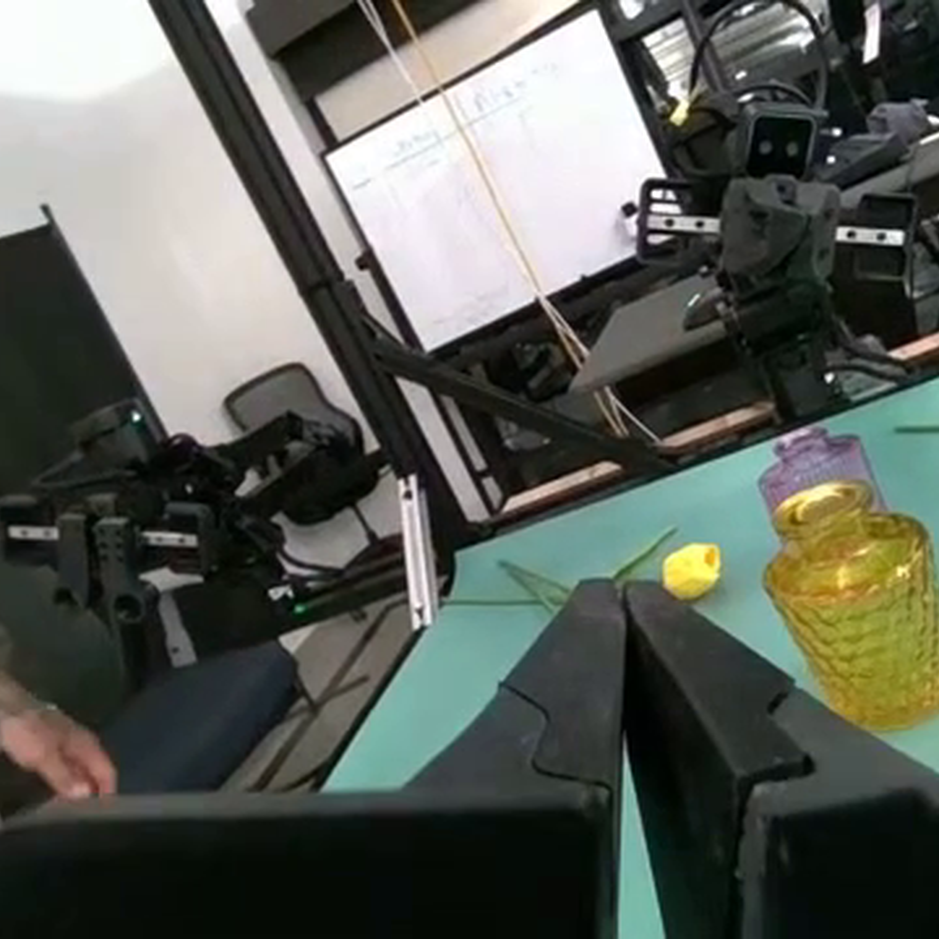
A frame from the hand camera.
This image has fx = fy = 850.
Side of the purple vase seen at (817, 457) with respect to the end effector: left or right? My answer: right.
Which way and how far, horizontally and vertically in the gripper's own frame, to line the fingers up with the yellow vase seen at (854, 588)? The sideways and vertical offset from the gripper's axis to the yellow vase seen at (854, 588) is 4.6 inches to the right and 4.6 inches down.
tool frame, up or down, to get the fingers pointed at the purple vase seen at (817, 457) In the end effector's frame, pointing straight at the purple vase seen at (817, 457) requires the gripper to move down.
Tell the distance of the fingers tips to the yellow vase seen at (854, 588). The fingertips are 10.8 inches from the yellow vase seen at (854, 588).
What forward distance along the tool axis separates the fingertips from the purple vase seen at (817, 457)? Approx. 14.9 inches.
